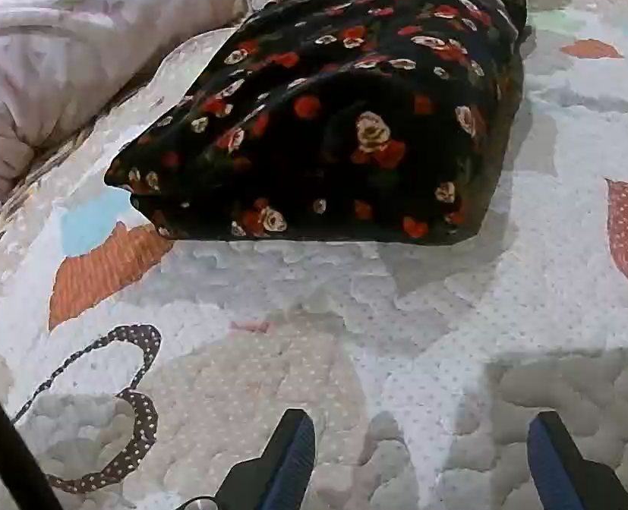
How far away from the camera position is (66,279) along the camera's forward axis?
12.50 inches

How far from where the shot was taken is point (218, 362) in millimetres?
213

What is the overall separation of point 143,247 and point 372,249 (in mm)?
168

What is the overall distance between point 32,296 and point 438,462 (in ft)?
1.058

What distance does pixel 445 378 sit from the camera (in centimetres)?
16.9

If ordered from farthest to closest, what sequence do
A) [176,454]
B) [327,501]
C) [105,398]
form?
[105,398] → [176,454] → [327,501]

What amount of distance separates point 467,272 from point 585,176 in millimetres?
100

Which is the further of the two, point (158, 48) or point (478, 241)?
point (158, 48)

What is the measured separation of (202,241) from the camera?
29.4 centimetres

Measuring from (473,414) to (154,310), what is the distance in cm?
18.5

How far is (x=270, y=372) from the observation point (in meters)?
0.198

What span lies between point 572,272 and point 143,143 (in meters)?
0.246

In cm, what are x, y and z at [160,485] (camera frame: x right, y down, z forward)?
(-6.9, 9.2, 17.1)

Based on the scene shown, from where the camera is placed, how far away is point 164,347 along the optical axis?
23.1 centimetres

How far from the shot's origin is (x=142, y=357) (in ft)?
0.763

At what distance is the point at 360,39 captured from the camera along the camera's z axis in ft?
0.827

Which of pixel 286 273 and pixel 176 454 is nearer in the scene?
pixel 176 454

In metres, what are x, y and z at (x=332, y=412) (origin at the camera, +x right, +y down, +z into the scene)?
(0.006, 0.061, 0.174)

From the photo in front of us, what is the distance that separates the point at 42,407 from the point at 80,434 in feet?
0.149

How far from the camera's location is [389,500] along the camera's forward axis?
14.1 cm

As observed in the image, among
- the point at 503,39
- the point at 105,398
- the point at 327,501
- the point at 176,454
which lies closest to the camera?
the point at 327,501

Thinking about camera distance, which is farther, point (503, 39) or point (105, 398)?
point (503, 39)

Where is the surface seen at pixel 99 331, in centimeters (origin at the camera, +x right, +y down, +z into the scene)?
(-13.3, 4.2, 26.1)
